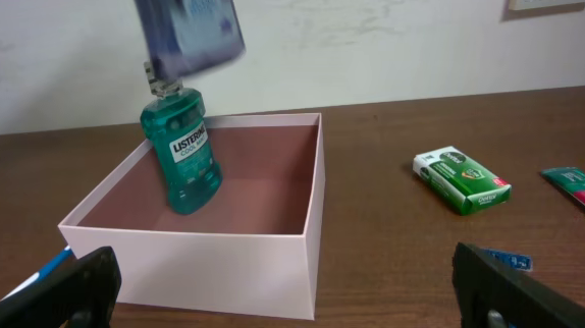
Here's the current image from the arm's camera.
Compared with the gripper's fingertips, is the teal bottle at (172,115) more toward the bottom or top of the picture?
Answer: The teal bottle at (172,115) is closer to the top edge than the gripper's fingertips.
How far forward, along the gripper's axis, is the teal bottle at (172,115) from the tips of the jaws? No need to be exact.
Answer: Around 24 centimetres forward.
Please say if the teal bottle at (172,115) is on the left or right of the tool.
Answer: Confirmed: left.
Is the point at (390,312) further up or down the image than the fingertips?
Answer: The point at (390,312) is further down in the image.
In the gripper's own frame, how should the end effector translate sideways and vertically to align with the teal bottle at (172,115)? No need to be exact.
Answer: It's 11 centimetres left and 4 centimetres down.
